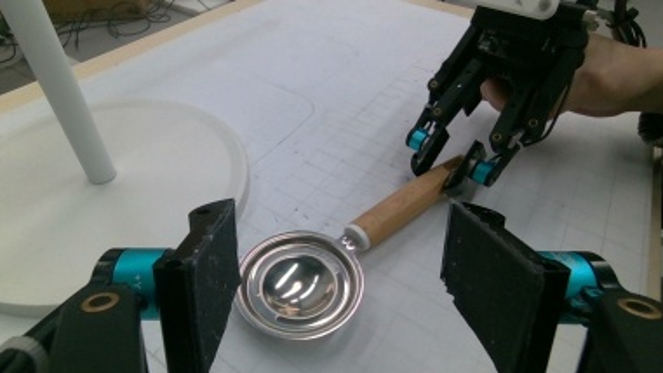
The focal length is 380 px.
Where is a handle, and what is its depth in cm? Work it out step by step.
Position in the image: (406, 204)
Edge pixels: (400, 190), (416, 213)
Apparent size = √((416 - 400)² + (213 - 190)²) = 28 px
Actual size ≈ 1.9 cm
Depth = focal length · actual size / apparent size = 380 · 1.9 / 28 = 25.8 cm
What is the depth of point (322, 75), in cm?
40.7
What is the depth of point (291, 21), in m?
0.507
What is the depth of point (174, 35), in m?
0.467
